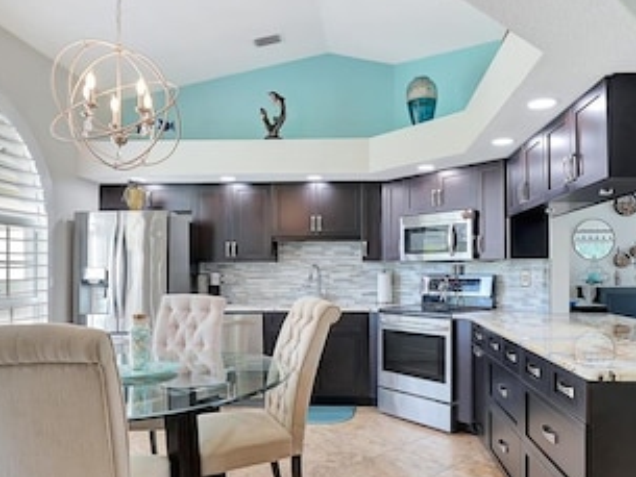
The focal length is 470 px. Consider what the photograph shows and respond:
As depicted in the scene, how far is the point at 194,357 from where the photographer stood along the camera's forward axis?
8.43 ft

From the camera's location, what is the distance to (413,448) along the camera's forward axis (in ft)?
10.2

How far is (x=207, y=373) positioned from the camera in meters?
2.12

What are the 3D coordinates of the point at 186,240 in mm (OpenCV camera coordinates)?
(-1158, 53, 4419)

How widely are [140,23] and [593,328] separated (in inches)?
156

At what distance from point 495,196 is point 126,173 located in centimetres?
327

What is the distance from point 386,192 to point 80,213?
2.66 metres

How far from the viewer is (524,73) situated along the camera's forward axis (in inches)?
86.9

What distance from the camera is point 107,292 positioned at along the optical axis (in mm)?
4006

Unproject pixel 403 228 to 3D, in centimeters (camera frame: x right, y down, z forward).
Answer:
(82, -7, 434)

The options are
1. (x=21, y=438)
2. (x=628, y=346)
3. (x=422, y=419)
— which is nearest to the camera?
(x=21, y=438)

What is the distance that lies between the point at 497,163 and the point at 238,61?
2671 mm

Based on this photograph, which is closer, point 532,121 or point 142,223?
point 532,121

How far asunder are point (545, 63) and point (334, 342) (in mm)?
2867

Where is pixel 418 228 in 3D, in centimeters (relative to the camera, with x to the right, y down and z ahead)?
(93, -7, 424)

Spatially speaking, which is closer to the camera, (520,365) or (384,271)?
(520,365)

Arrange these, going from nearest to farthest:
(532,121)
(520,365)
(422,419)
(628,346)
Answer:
(628,346)
(520,365)
(532,121)
(422,419)

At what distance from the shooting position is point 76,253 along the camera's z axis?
4193mm

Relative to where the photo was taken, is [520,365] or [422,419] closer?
[520,365]

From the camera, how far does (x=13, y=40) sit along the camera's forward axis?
152 inches

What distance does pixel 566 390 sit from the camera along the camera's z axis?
1712 mm

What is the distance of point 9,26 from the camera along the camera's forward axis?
3761mm

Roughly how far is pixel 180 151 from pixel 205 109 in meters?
0.88
